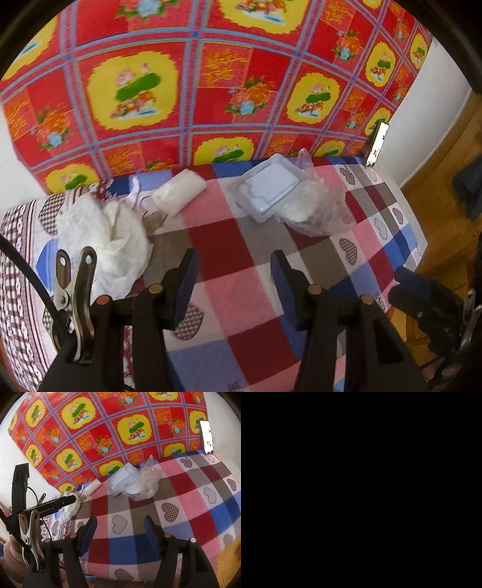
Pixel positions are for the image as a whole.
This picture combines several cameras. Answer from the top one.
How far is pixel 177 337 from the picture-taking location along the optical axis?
17.1 cm

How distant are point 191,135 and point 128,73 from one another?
14.1 centimetres

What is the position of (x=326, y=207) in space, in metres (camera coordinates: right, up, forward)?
(0.149, -0.002, 0.270)

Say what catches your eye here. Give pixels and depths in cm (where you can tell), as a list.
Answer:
- white wrapped roll [179,193]: 26.4 cm
- crumpled white plastic bag [105,237]: 17.8 cm
- white foam takeout box [269,187]: 27.2 cm
- clear crumpled plastic bag [313,208]

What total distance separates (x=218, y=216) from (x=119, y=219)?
0.463 ft

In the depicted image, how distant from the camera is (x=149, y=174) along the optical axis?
0.942ft

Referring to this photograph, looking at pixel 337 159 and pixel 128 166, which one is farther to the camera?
pixel 337 159

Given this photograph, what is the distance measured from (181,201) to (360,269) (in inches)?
13.02

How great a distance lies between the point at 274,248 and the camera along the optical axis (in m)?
0.262

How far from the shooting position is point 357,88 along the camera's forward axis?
255 millimetres

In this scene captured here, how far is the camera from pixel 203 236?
252 millimetres

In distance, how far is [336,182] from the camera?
1.228 feet

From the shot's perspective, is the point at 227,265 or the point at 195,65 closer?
the point at 195,65

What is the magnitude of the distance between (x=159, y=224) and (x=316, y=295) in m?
0.228

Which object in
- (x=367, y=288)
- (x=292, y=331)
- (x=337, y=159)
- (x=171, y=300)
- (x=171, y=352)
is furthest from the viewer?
(x=337, y=159)

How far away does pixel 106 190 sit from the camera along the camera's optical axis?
25.0 centimetres

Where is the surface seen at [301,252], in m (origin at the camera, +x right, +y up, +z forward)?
(0.105, -0.071, 0.265)

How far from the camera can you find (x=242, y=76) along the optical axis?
7.98 inches
